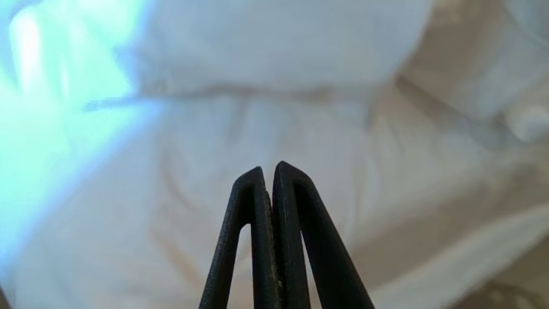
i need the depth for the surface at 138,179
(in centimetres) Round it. 33 cm
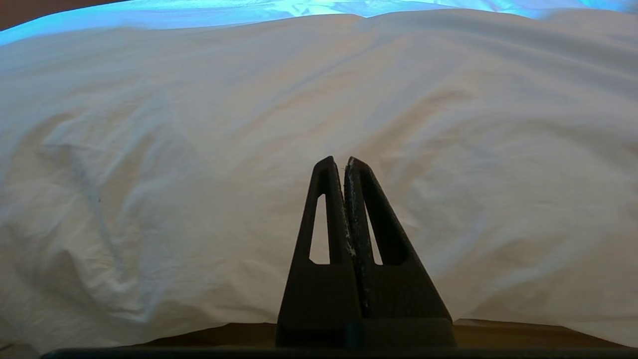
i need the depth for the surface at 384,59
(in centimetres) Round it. 39 cm
